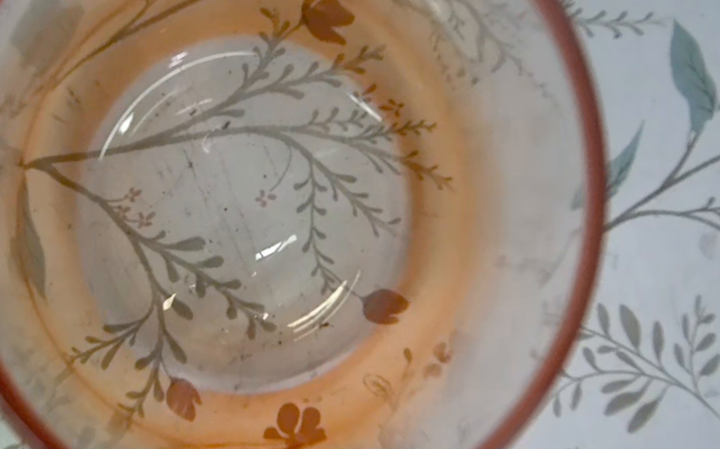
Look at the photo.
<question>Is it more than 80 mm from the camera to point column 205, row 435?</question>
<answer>Yep.</answer>
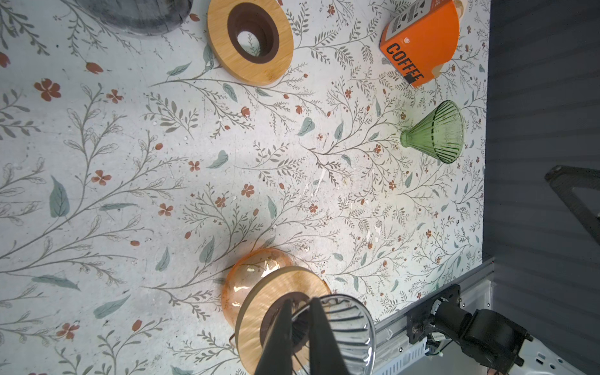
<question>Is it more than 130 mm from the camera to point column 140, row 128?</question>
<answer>Yep.</answer>
